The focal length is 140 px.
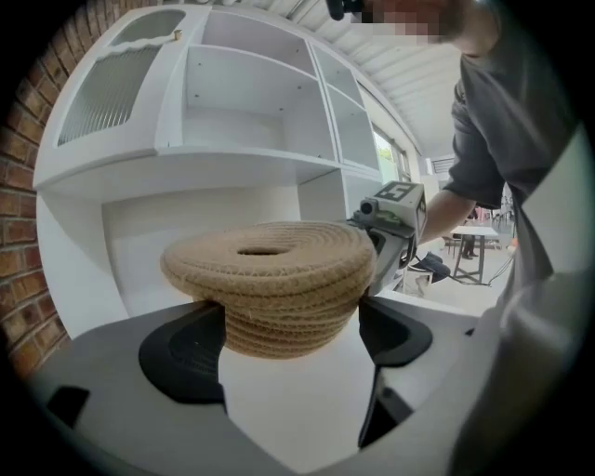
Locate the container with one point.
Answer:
(280, 278)

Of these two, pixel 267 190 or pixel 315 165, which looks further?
pixel 267 190

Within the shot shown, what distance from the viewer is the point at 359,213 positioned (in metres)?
0.207

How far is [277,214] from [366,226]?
473mm

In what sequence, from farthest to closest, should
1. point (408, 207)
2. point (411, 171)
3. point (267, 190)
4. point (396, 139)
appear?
point (411, 171) → point (396, 139) → point (267, 190) → point (408, 207)

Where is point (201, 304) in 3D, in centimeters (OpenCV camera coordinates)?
(-6.2, 4.6, 7.6)

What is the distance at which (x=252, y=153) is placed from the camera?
0.754 feet

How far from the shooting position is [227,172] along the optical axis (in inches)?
11.72

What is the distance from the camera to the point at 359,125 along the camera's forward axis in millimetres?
502

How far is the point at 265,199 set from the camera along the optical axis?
0.579 m

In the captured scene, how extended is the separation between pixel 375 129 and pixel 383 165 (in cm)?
67.7

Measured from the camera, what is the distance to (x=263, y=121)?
469 millimetres

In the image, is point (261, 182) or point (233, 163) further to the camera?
point (261, 182)

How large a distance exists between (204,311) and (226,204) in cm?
50.1

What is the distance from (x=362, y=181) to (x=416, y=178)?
369.1cm

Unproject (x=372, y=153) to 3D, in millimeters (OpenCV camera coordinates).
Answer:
(322, -341, 498)

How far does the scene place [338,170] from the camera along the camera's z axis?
36.3 cm

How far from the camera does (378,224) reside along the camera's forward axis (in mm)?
171
